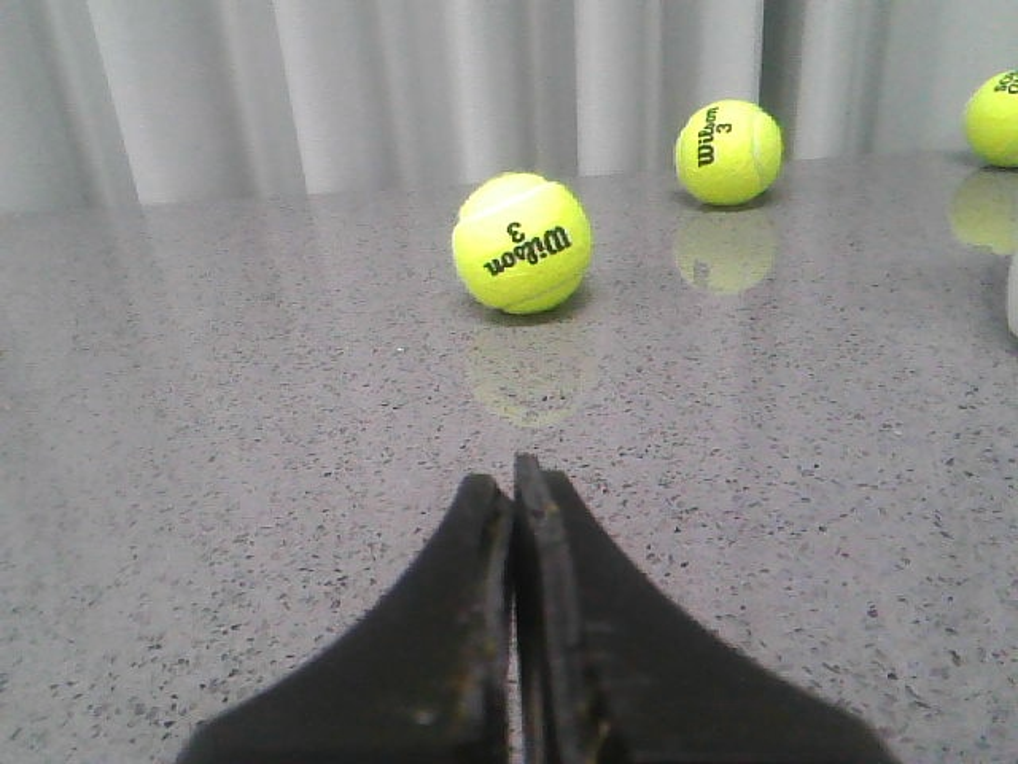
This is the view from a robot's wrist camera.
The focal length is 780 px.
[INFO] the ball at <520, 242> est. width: 0.067 m
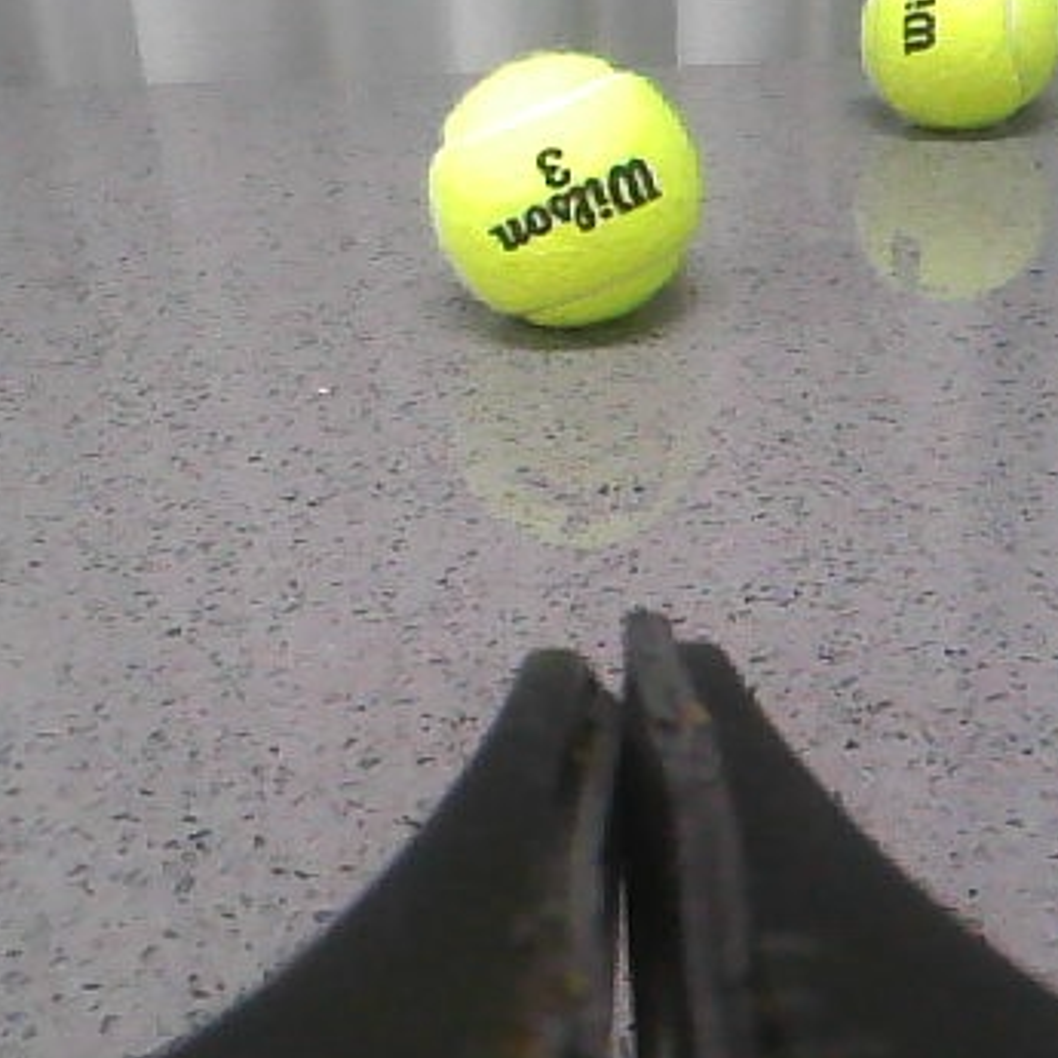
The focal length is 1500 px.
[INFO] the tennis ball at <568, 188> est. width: 0.067 m
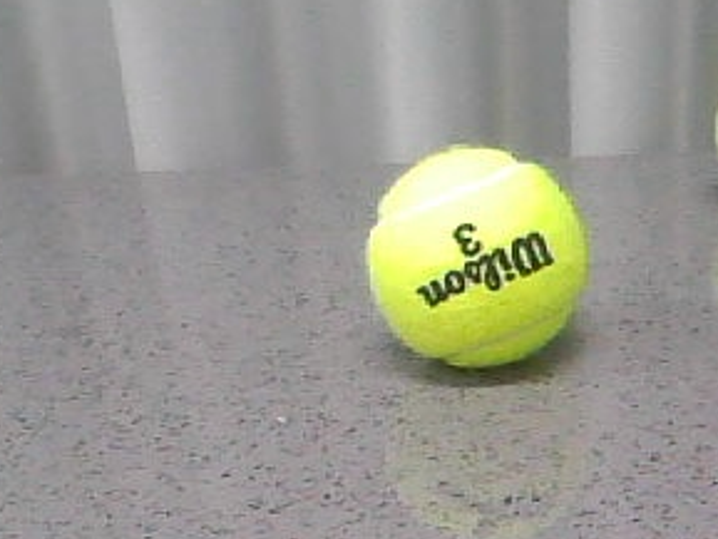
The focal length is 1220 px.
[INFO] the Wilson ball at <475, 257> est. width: 0.066 m
